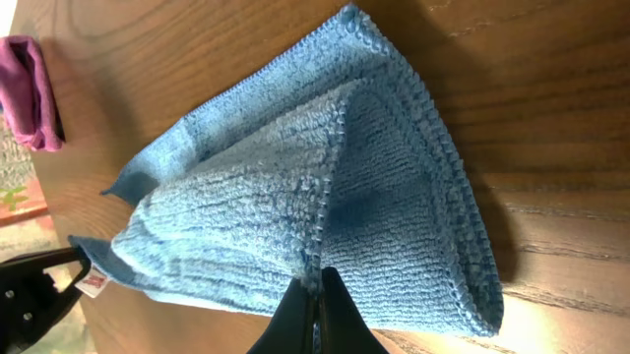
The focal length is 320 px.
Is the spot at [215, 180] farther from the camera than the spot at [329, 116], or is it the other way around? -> the spot at [215, 180]
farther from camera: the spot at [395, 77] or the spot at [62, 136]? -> the spot at [62, 136]
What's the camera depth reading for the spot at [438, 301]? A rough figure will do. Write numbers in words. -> one hundred four millimetres
